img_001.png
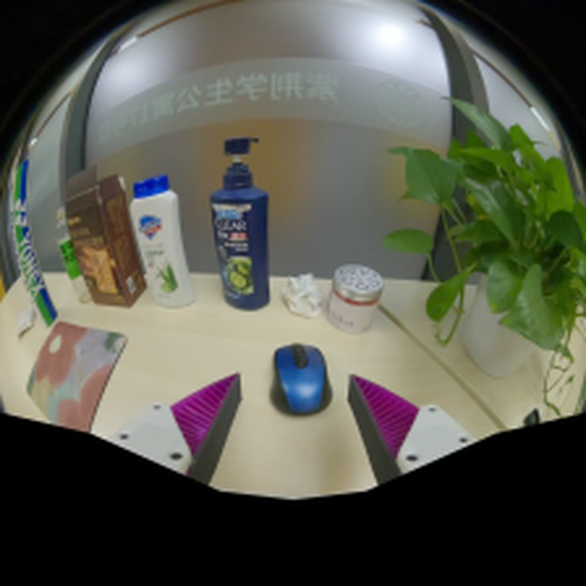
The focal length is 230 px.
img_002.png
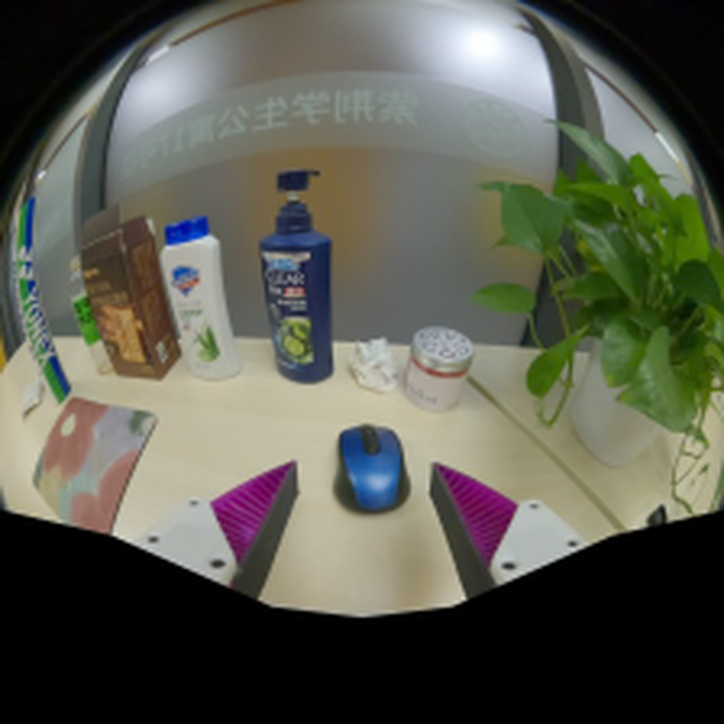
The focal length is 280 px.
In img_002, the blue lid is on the left.
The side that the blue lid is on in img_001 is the left.
